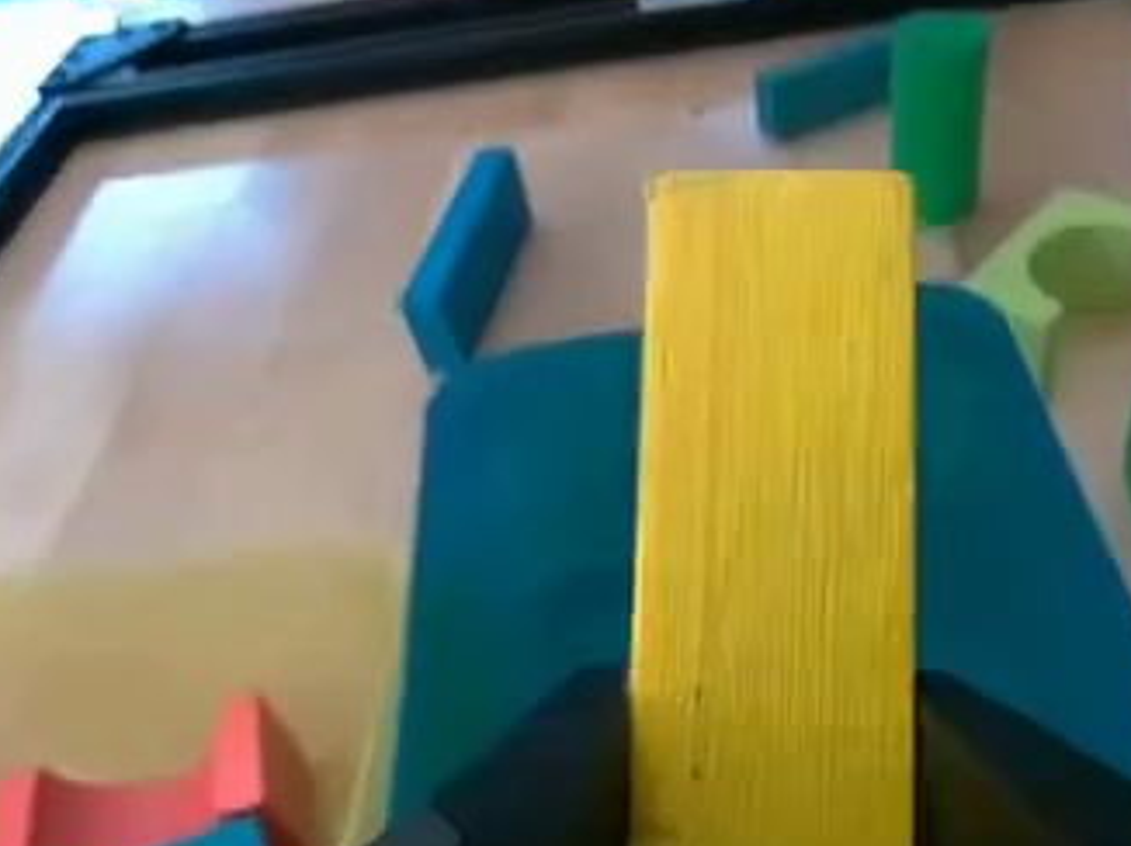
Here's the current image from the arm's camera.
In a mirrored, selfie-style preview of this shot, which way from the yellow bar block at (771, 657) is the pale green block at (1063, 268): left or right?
left

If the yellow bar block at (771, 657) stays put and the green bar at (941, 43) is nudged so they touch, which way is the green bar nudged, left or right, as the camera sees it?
left

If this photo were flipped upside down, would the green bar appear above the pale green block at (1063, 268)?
no

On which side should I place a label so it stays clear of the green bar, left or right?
left

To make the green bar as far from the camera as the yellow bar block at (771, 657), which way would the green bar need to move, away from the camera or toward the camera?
toward the camera

